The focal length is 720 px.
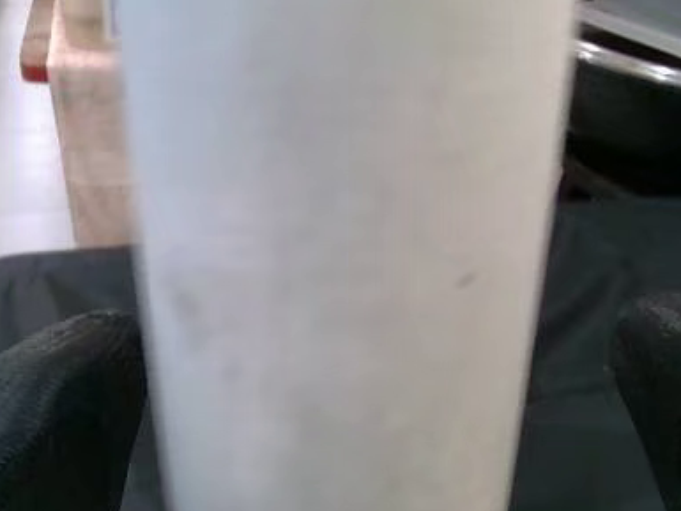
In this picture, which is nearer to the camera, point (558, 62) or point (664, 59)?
point (558, 62)

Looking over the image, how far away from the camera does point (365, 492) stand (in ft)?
0.210

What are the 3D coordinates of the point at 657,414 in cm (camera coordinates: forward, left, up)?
(8.8, -3.8, -1.9)

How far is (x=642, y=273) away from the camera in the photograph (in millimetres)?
421

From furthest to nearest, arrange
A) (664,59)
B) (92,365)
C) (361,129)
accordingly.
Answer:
(664,59), (92,365), (361,129)

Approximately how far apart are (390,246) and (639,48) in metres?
0.604

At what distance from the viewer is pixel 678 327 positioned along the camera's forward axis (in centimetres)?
8.6

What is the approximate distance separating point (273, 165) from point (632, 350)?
0.061 m

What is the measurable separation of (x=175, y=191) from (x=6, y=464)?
0.094ft

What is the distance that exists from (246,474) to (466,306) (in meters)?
0.025

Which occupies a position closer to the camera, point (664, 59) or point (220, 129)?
point (220, 129)

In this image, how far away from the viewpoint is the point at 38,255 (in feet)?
1.284

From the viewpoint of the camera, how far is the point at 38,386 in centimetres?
7.0

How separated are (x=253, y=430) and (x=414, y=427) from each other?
0.014 m

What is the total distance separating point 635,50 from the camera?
58.6 cm

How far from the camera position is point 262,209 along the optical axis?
5.5 cm

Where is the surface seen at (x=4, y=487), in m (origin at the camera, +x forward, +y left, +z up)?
(0.061, 0.029, -0.020)

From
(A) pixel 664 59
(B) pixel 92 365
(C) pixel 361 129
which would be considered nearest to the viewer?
(C) pixel 361 129

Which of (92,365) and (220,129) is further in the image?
(92,365)

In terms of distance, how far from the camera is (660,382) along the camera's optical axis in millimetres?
87

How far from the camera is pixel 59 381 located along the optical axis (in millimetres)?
72

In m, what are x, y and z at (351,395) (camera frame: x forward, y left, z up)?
(0.060, -0.001, -0.012)
